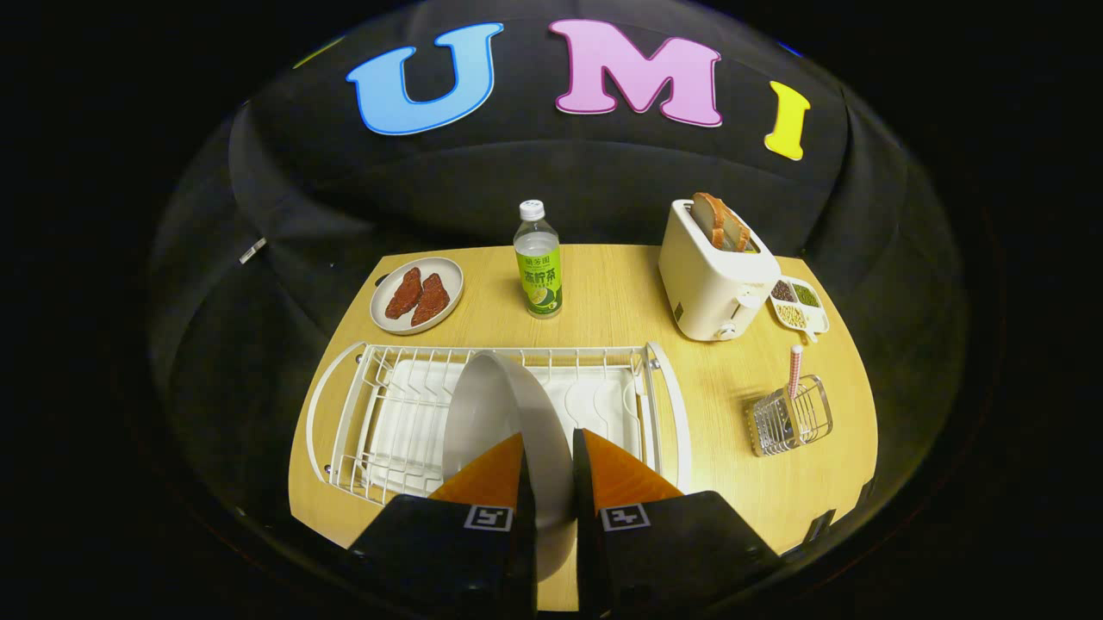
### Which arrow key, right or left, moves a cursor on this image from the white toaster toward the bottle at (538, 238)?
Left

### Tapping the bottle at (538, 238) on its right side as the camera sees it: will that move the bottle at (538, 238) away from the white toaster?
Yes

